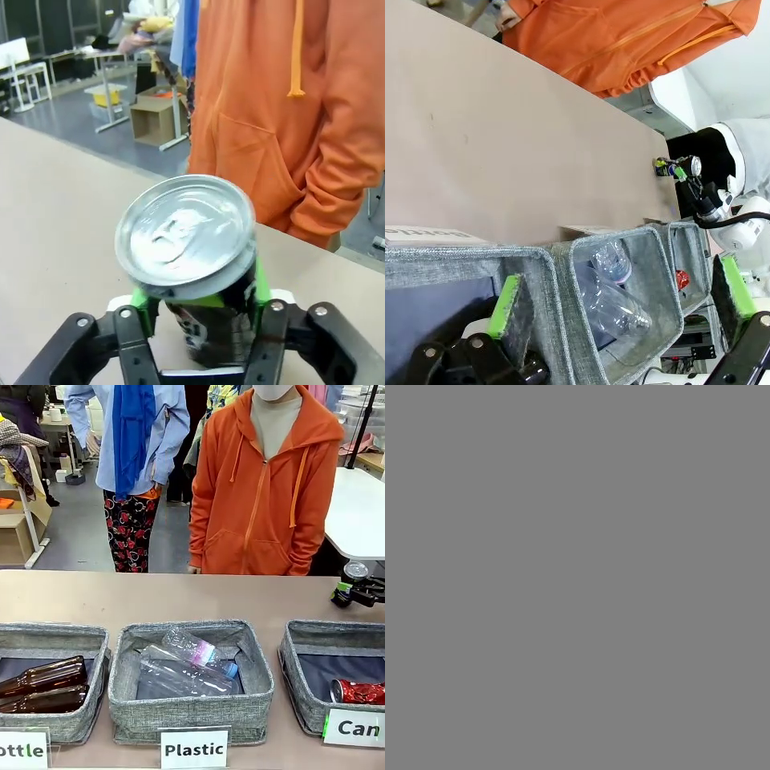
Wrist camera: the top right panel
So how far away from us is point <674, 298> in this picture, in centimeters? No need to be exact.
62
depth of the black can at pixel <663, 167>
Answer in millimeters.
965
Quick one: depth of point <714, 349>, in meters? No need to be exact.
1.62
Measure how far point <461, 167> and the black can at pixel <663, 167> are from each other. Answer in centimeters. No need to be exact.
68
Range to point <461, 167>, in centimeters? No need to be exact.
42
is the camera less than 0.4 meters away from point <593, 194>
no
